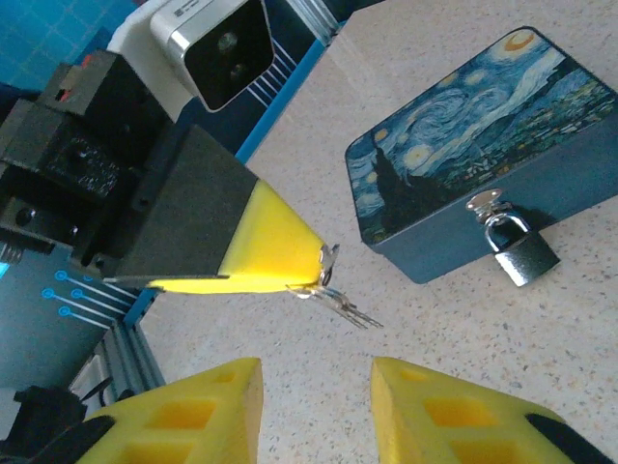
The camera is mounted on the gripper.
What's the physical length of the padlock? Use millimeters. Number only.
51
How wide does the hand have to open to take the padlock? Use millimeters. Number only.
30
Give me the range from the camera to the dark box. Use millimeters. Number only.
240
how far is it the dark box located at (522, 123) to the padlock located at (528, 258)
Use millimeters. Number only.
88
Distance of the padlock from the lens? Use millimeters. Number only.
250
